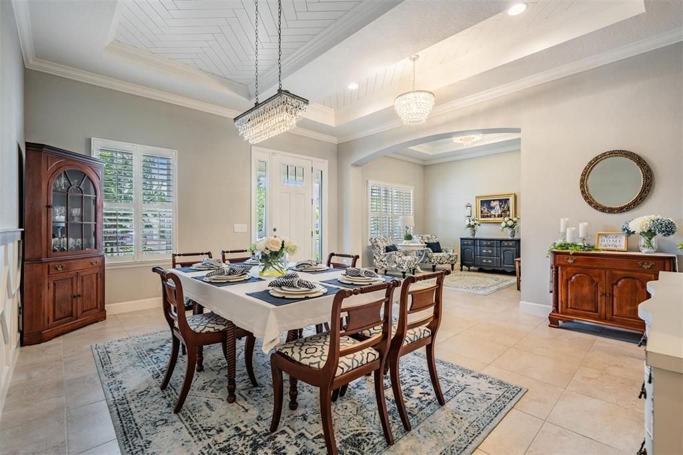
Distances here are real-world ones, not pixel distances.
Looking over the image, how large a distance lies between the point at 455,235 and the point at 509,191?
1.81 meters

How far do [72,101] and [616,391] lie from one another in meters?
6.01

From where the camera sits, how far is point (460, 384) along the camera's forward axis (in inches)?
89.7

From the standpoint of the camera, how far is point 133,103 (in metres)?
4.14

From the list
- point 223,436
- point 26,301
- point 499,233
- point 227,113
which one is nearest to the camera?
point 223,436

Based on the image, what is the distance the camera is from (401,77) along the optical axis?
4309 millimetres

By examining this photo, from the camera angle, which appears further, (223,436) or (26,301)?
(26,301)

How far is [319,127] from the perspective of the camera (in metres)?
5.78

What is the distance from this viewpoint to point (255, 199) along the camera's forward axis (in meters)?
5.29

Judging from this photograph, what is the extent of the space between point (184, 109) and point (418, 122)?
337cm

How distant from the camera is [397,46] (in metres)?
3.15

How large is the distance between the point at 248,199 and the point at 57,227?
8.05ft

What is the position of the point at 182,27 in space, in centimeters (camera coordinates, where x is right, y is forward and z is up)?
(-163, 318, 205)

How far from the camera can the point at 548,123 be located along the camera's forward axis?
12.7ft

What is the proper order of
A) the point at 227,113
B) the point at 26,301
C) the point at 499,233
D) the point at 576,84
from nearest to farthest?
the point at 26,301
the point at 576,84
the point at 227,113
the point at 499,233

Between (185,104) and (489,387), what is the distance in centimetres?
504

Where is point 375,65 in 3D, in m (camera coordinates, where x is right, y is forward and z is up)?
(0.39, 3.54, 1.85)

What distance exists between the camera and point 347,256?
3375 mm

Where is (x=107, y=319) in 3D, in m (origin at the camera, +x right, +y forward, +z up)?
(-2.86, 3.79, -1.13)

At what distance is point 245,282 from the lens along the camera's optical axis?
7.33ft

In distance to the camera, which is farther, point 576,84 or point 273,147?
point 273,147

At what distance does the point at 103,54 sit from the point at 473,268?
8.41 m

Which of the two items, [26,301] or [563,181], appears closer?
[26,301]
